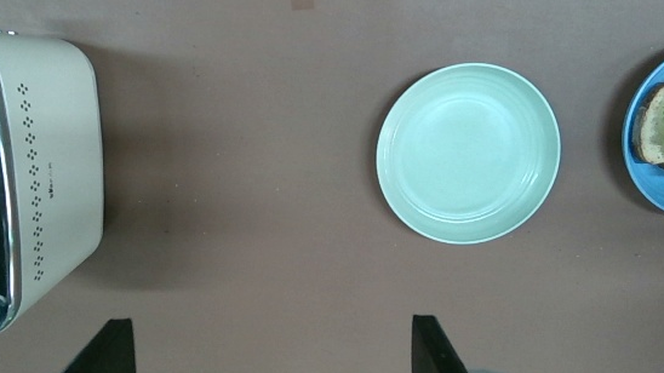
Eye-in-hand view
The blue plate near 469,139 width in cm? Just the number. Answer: 19.8
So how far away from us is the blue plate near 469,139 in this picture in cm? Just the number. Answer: 51.6
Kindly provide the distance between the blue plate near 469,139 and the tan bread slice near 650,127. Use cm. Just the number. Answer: 19.2
